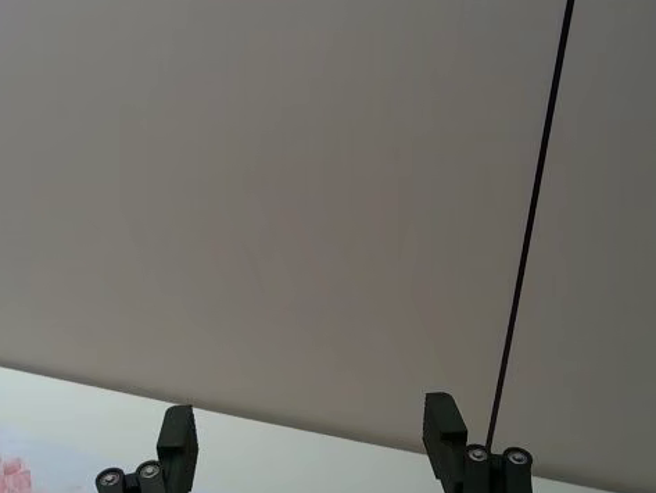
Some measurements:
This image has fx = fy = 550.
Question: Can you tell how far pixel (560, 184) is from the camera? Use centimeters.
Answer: 36.4 centimeters.

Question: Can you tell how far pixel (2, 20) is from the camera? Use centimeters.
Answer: 41.7 centimeters.

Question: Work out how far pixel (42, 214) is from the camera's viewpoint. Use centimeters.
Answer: 47.6 centimeters.

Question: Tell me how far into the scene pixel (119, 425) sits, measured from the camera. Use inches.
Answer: 18.2 inches.

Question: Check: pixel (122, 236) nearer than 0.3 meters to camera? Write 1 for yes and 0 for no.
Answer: 0

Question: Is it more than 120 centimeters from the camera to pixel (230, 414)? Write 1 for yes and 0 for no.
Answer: 0

